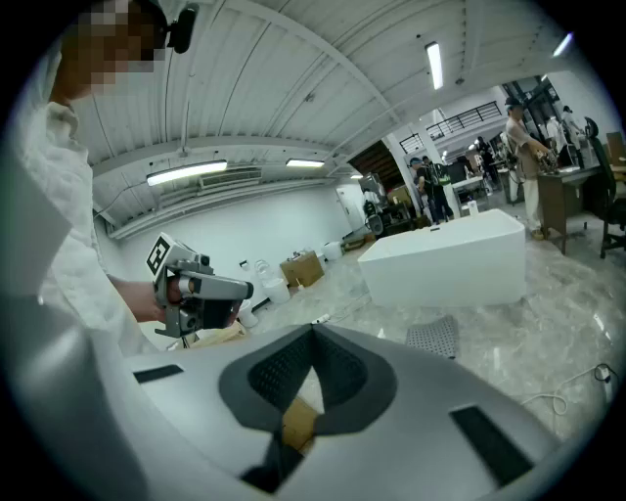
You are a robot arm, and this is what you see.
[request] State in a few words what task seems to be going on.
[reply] Operating hand-held grippers near a bathtub
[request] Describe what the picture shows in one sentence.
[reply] A fisheye view from a gripper shows a person in white holding another gripper device in a large workshop-like room with a white tub, a shiny floor, and people in the background.
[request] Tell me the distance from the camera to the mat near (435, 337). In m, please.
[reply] 0.8
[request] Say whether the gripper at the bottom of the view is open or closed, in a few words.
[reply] Partly open, with tips close together
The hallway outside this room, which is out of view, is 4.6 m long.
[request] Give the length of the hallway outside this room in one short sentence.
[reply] The hallway is 4.6 m long.
